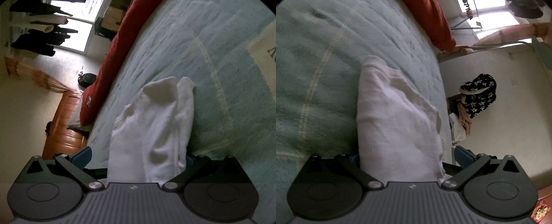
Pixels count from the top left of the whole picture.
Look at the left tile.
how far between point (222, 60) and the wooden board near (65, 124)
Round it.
66 in.
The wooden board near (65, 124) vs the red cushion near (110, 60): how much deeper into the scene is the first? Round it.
29 in.
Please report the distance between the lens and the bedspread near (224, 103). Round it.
5 in.
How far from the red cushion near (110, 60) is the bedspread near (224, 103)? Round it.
30 in.
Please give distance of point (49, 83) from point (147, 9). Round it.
69 in.
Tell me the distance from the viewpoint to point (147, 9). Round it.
18 in.
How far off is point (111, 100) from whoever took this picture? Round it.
28 in.
